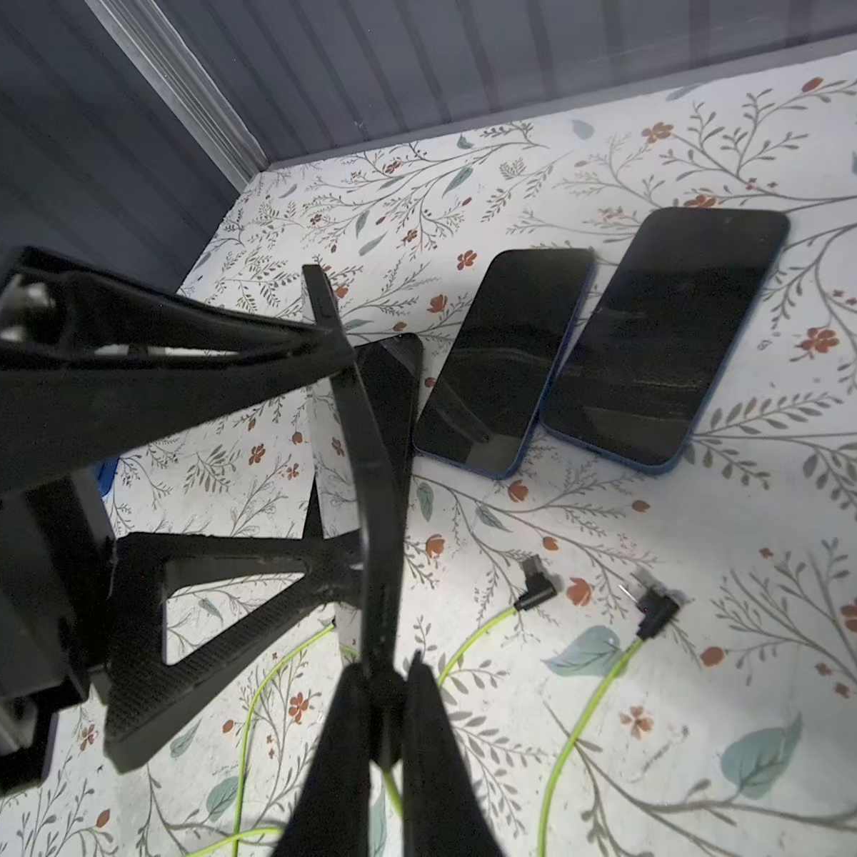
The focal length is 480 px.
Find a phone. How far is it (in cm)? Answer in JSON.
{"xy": [650, 355], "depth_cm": 24.7}
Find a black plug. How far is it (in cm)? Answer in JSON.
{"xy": [540, 590], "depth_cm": 22.2}
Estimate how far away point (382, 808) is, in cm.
21.5
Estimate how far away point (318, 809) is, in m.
0.062
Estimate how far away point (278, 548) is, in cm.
16.6
